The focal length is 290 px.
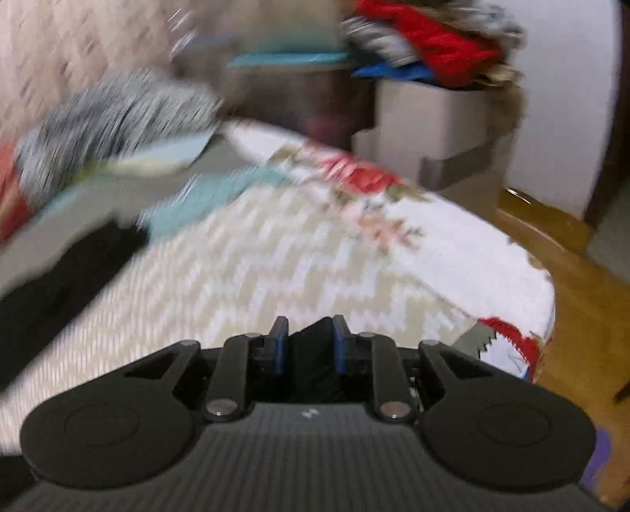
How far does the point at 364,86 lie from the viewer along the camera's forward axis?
433 mm

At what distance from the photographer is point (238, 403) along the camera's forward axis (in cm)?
5.8

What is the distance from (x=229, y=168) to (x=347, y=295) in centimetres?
30.0

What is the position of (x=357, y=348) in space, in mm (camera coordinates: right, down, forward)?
(16, 32, 93)

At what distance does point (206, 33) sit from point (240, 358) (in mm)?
1150

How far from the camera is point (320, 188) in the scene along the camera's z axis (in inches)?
13.60

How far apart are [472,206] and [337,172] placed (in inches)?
11.75

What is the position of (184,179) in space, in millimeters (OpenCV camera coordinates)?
(-193, -116, 421)

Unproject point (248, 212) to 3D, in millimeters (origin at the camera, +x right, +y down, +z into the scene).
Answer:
(-64, -45, 313)

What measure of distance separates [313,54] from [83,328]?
20.18 inches

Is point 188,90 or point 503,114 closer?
point 503,114

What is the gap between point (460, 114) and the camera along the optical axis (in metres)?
0.320

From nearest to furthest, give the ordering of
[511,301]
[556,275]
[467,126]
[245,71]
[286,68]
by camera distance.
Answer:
[511,301]
[467,126]
[286,68]
[245,71]
[556,275]

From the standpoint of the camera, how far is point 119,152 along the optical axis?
0.521 meters

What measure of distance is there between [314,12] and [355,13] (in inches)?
3.04

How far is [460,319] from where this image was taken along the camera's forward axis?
0.629ft

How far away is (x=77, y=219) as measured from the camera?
39.4 centimetres

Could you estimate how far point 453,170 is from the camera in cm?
38.7

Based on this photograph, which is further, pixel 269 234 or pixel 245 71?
pixel 245 71

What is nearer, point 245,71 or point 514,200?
point 245,71

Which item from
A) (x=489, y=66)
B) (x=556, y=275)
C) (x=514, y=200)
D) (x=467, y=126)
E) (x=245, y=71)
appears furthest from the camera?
(x=514, y=200)

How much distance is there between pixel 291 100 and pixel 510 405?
557 millimetres

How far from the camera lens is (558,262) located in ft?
2.858
